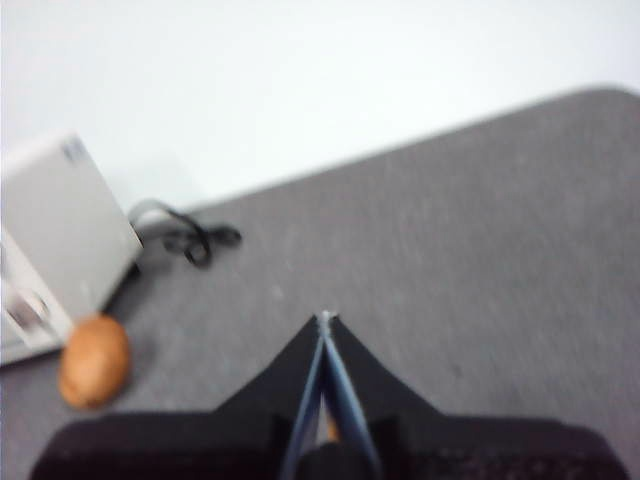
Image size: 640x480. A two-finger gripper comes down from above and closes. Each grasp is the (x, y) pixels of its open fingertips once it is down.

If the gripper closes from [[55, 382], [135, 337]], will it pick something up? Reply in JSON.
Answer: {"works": true}

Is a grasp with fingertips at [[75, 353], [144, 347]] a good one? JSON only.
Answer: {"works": true}

